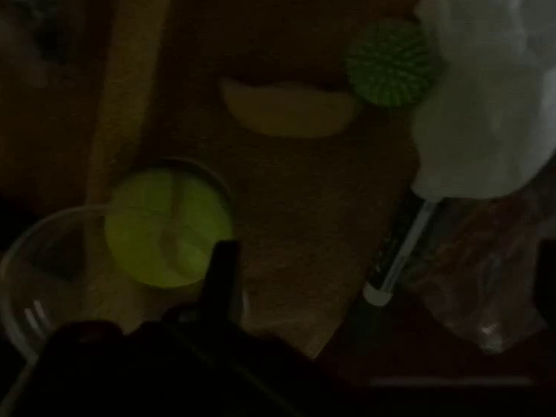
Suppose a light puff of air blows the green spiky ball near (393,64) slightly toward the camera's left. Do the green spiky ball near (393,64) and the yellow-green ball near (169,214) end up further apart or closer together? Closer together
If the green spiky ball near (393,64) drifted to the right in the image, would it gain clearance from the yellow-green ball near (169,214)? Yes
